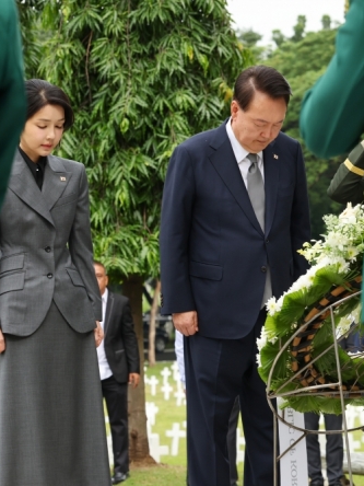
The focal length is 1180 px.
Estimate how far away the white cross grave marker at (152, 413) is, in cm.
1612.5
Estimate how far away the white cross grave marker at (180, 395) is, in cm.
1834.4
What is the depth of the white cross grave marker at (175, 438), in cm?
1371.9
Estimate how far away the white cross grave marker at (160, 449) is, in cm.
1278.9
